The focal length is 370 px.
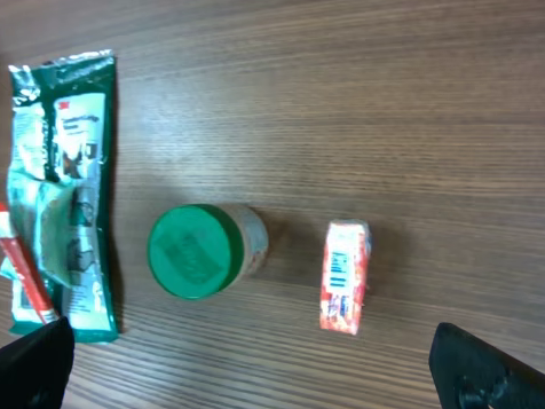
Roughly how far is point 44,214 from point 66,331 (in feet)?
0.959

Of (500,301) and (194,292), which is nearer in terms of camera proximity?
(194,292)

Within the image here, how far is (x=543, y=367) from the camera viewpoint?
0.265 meters

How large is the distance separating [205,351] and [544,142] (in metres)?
0.316

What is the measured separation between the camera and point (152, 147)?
1.161 feet

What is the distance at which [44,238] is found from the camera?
33.8 centimetres

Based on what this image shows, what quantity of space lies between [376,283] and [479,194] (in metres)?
0.099

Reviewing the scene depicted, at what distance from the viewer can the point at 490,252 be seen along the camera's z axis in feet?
0.895

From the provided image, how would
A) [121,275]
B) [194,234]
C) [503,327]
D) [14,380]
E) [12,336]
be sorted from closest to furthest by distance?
[14,380] < [194,234] < [503,327] < [121,275] < [12,336]

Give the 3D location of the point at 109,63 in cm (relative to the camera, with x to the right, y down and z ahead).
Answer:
(-16.5, -14.2, 36.5)

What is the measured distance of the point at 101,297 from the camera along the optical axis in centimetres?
35.7

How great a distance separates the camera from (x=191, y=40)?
13.38 inches

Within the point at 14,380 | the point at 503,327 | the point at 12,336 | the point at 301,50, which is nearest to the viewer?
the point at 14,380

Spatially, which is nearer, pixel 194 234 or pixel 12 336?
pixel 194 234

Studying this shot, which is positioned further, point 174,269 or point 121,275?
point 121,275

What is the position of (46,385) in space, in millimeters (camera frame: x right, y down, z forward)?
(-51, 41, 80)

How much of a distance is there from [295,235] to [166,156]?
145 mm

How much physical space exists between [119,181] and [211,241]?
173 millimetres

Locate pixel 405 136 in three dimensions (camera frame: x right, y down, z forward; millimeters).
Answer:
(101, -51, 288)

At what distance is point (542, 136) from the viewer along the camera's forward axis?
263 mm

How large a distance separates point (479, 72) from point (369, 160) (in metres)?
0.097

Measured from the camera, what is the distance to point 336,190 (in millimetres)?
304

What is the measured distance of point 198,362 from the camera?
344 mm
